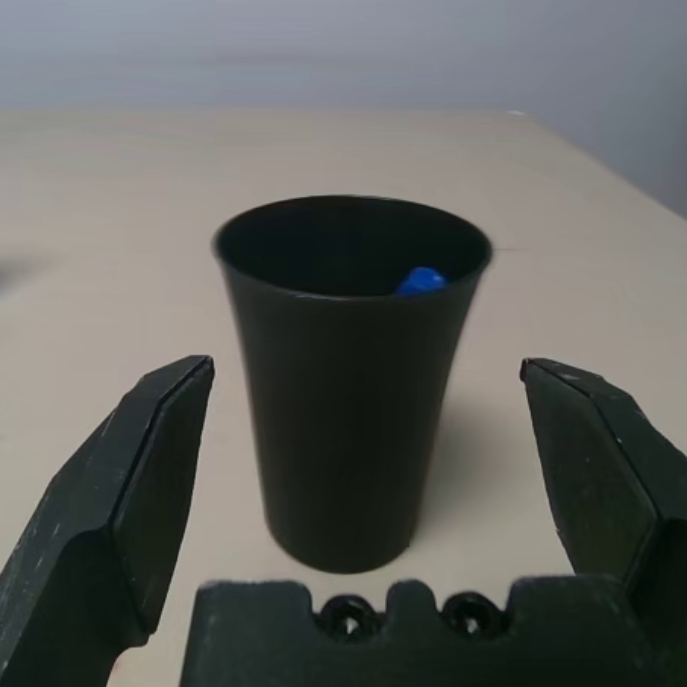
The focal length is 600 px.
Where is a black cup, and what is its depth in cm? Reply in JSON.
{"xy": [351, 376], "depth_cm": 16.3}
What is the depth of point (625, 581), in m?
0.08
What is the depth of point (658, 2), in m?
1.26
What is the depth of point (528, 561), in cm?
21.5
